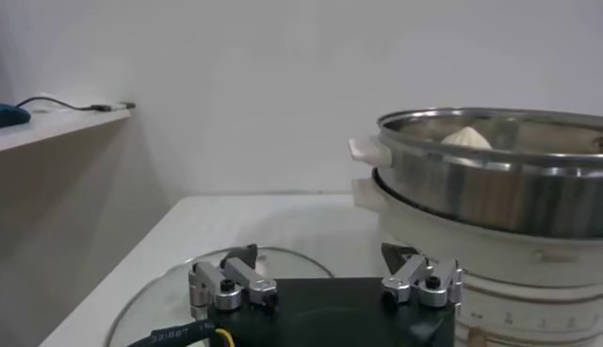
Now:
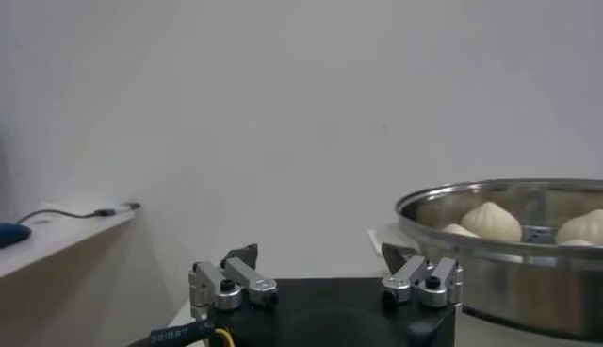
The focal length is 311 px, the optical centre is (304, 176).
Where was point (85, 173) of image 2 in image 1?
[79, 66]
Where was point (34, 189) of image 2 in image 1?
[27, 77]
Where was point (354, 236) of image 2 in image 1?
[340, 154]
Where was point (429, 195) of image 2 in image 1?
[412, 117]
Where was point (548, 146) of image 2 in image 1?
[542, 85]
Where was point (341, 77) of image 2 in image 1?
out of view
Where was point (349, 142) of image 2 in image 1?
[346, 60]
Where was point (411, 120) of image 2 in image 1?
[411, 42]
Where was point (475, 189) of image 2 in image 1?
[456, 115]
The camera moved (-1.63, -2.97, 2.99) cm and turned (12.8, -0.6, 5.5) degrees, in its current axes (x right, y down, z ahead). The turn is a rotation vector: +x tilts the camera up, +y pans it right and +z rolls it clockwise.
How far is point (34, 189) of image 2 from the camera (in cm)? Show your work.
In image 1: (27, 77)
Lens distortion: small
With the camera's turn undone = (27, 77) rotated by (-12.8, 0.6, -5.5) degrees = (38, 175)
Disparity in y = 175 - 189 = -14 px
Pixels from centre = 175 - 176 = -1 px
Depth = (focal length · move down - pixels from centre · move ahead) / disparity = (311 · (-2.97) - (-1) · 2.99) / (-14) = (-923.67 - (-2.99)) / (-14) = -920.68 / (-14) = 65.8 cm
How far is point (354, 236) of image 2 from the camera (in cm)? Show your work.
In image 1: (340, 154)
Lens distortion: small
With the camera's turn undone = (340, 154) rotated by (-12.8, 0.6, -5.5) degrees = (345, 220)
Disparity in y = 220 - 236 = -16 px
Pixels from centre = 220 - 176 = 44 px
Depth = (focal length · move down - pixels from centre · move ahead) / disparity = (311 · (-2.97) - 44 · 2.99) / (-16) = (-923.67 - 131.56) / (-16) = -1055.23 / (-16) = 66.0 cm
